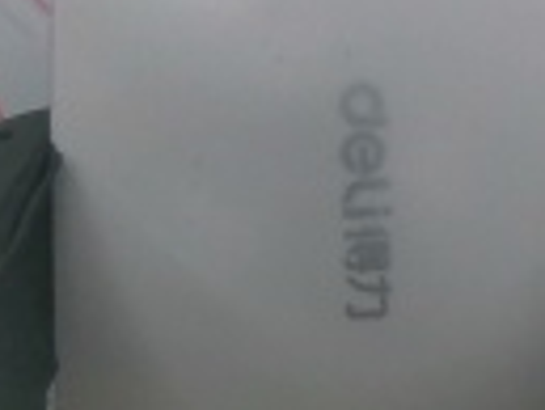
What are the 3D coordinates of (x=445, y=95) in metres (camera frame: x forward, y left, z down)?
(0.085, -0.016, -0.010)

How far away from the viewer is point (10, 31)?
161 mm

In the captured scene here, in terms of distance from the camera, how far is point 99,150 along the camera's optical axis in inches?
3.37

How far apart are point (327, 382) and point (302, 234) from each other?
0.045 feet

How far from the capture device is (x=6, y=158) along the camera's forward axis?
0.278 feet

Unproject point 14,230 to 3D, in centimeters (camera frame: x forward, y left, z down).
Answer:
(7.6, 2.1, 0.2)

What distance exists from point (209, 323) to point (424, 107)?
28 millimetres

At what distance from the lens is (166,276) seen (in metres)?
0.085

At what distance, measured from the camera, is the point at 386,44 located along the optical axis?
3.33 inches

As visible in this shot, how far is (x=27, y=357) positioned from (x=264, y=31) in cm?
3.6

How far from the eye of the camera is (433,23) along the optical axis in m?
0.085

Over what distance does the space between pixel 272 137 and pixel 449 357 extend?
0.026 m

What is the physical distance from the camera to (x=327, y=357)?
0.280ft

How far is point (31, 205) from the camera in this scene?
0.080 metres

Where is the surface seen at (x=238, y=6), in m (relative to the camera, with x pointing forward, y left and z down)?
(0.085, 0.003, -0.019)

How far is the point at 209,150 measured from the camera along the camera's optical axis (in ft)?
0.278
